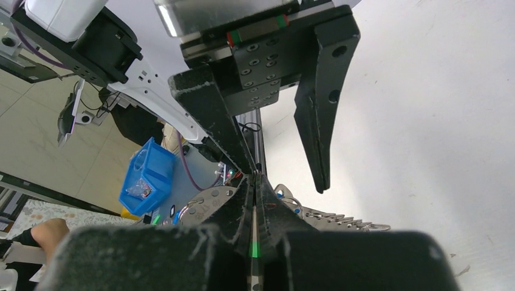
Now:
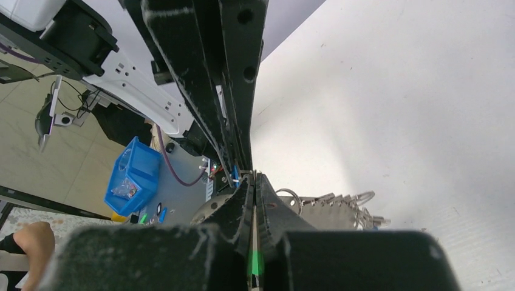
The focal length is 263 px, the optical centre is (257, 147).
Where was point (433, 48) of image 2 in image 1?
[464, 67]
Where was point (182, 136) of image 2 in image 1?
[201, 142]
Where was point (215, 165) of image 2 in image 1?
[231, 171]
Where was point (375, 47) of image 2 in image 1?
[401, 63]
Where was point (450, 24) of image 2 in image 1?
[483, 44]
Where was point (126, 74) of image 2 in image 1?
[149, 81]
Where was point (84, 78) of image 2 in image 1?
[109, 85]
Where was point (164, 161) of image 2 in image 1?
[180, 164]
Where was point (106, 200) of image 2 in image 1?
[121, 199]
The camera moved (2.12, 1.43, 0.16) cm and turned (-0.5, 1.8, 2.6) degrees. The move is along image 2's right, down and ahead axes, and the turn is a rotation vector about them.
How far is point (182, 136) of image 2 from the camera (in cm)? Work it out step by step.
Same point in image 1: (201, 142)
Lens distortion: small
With the camera's turn undone = (201, 142) rotated by (0.5, -1.8, -2.6) degrees = (192, 142)
Shift in x = 192 − 182 = 10 px
Pixels from centre = 192 − 257 = -65 px
Depth = (focal length × move right − pixels from centre × move ahead) / shift = (263 × 2.12 − (-65) × 0.16) / 10 = (557.56 − (-10.4)) / 10 = 567.96 / 10 = 56.8 cm
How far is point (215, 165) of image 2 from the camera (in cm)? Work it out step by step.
Same point in image 1: (231, 171)
Lens distortion: small
With the camera's turn undone = (231, 171) rotated by (0.5, -1.8, -2.6) degrees = (224, 170)
Shift in x = 224 − 215 = 9 px, too small to triangulate
Depth by eye ≈ 64.5 cm
